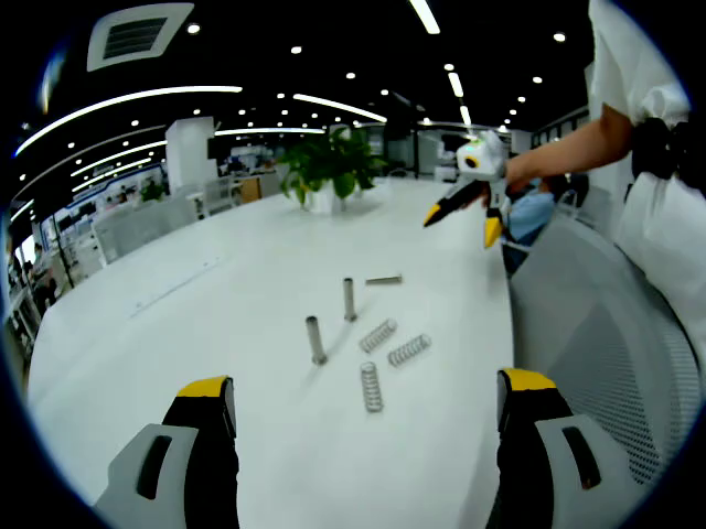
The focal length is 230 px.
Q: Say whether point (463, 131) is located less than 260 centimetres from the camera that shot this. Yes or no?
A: no
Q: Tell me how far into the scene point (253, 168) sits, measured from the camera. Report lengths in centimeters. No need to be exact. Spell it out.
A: five hundred twenty-three centimetres
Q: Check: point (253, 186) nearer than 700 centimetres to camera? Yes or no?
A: yes
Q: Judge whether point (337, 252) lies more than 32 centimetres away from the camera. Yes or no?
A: yes
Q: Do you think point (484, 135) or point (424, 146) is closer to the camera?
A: point (484, 135)
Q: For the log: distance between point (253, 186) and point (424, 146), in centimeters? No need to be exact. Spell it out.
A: three hundred ninety-seven centimetres
